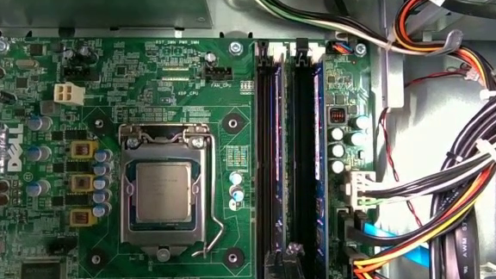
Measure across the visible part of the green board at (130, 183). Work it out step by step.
Real span ≈ 13.4 cm
Edges: (9, 183), (251, 183)
Span in the image = 251 − 9 = 242 px
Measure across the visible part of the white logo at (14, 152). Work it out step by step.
Real span ≈ 2.4 cm
Edges: (14, 172), (16, 128)
Span in the image = √((16 − 14)² + (172 − 128)²) = 44 px
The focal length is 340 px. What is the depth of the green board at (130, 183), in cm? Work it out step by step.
Depth = focal length × real span / span in the image = 340 × 13.4 / 242 = 18.8 cm
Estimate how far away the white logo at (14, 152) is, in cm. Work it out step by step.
Depth = focal length × real span / span in the image = 340 × 2.4 / 44 = 18.5 cm
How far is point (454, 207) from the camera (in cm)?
14.5
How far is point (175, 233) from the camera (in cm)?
18.4
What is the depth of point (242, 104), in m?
0.195
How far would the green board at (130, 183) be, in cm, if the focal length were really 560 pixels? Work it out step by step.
Depth = focal length × real span / span in the image = 560 × 13.4 / 242 = 31.0 cm
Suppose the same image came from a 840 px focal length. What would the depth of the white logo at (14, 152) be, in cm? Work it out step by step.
Depth = focal length × real span / span in the image = 840 × 2.4 / 44 = 45.8 cm
